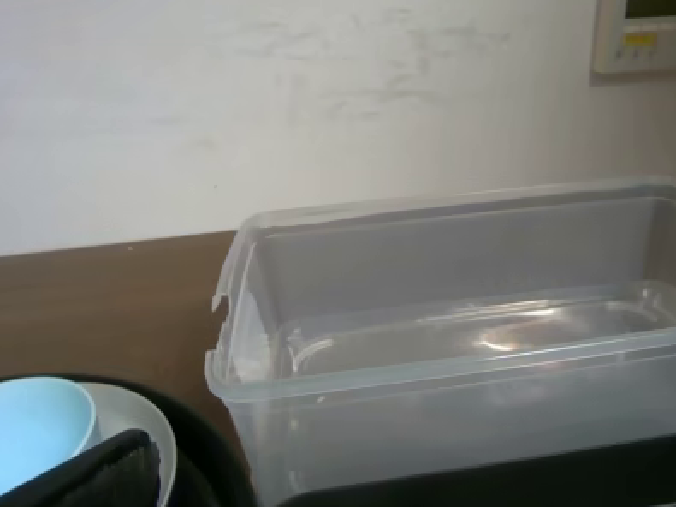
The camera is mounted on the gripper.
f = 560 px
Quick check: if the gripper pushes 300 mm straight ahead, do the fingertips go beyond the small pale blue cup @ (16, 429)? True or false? True.
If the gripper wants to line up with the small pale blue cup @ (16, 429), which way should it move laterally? Left.
